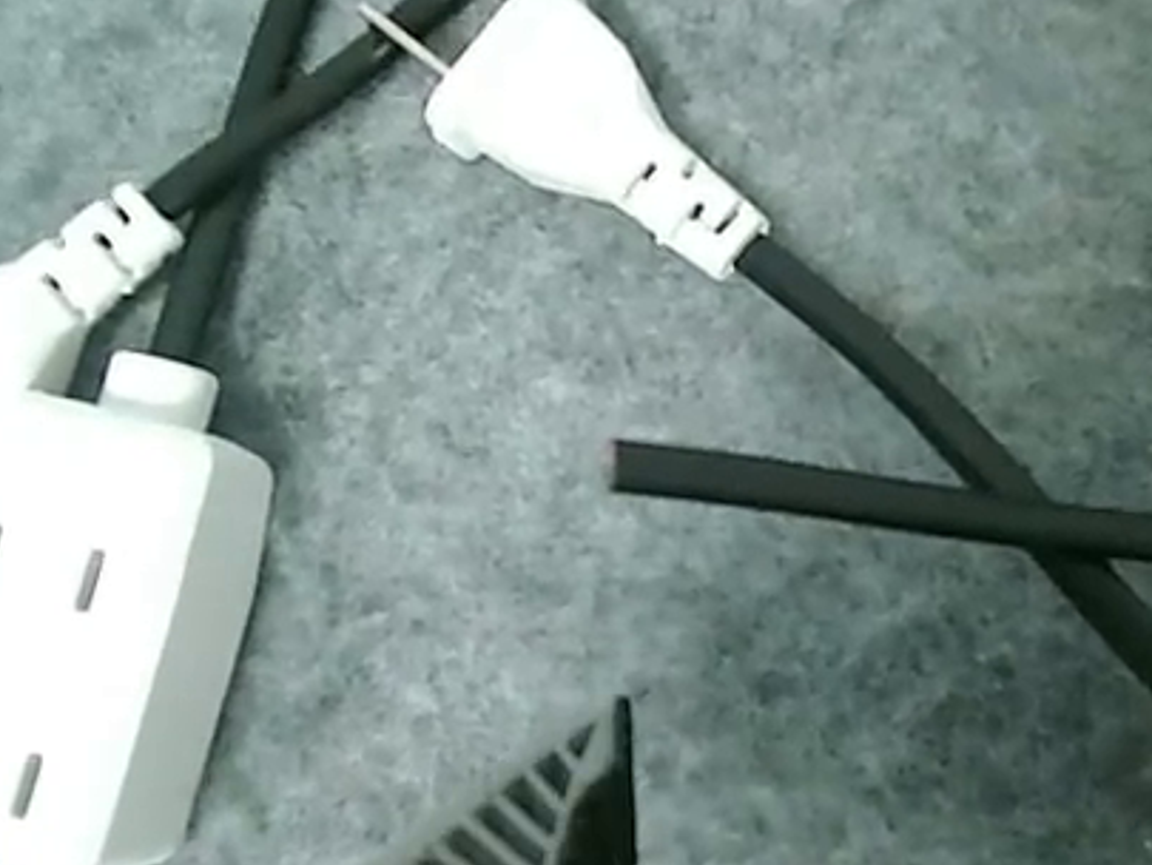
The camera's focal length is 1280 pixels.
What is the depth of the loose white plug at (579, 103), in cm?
14.5
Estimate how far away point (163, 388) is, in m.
0.144
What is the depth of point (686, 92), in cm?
15.6
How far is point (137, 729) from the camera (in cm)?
13.4
